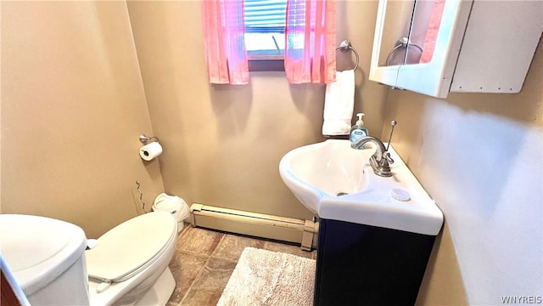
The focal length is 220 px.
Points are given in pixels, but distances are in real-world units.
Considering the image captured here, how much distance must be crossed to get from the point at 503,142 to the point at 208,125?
4.56 feet

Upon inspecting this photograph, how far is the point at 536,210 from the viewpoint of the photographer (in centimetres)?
39

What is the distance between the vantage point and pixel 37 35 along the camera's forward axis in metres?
0.93

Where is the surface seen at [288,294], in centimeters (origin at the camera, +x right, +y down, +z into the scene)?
(10, 81, 127)

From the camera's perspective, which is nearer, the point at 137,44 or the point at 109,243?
the point at 109,243

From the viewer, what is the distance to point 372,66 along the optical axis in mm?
1087

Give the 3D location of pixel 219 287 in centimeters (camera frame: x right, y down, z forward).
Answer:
(-31, 80, 133)

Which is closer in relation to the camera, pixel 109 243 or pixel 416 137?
pixel 416 137

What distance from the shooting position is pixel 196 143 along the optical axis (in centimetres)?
157

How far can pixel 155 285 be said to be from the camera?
1238mm

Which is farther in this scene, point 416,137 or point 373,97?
point 373,97

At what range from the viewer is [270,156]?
1.49 metres

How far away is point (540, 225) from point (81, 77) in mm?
1663

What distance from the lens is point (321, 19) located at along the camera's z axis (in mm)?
1076

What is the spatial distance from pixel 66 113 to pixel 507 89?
156 centimetres

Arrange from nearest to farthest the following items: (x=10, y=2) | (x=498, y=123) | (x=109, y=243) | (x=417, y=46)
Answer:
(x=498, y=123) < (x=417, y=46) < (x=10, y=2) < (x=109, y=243)

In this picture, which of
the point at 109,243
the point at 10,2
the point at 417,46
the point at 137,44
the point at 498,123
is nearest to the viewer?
the point at 498,123

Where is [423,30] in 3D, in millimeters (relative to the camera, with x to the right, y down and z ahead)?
(450, -362, 657)

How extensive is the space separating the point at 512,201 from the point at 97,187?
165 centimetres

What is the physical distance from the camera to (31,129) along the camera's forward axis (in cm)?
94

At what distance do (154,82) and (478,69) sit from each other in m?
1.58

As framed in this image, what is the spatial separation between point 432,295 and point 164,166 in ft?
5.58

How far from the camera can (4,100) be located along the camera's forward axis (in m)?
0.85
